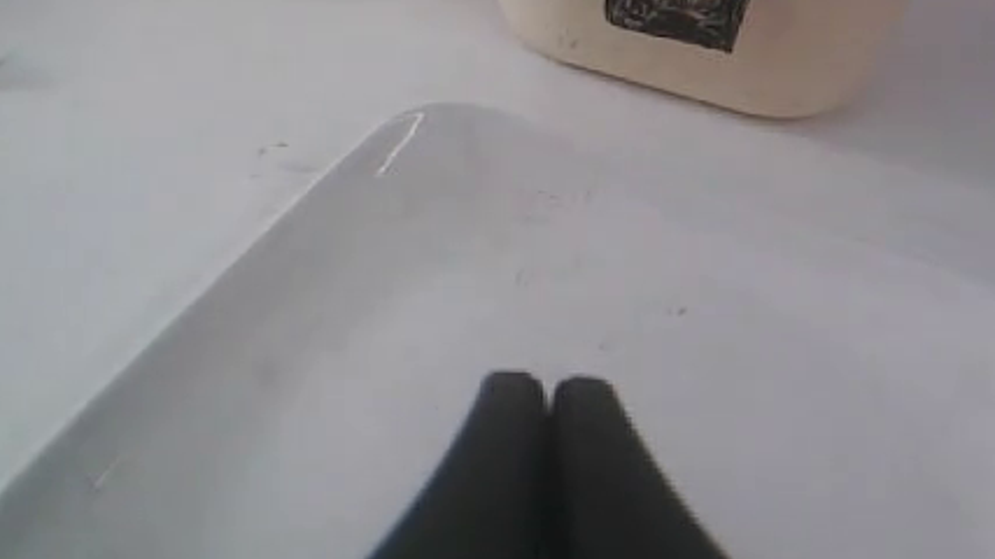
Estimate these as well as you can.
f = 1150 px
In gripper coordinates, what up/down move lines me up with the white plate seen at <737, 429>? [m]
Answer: 0.124m down
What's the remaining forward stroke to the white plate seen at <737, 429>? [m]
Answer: About 0.184m
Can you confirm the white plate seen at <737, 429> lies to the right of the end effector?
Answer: Yes
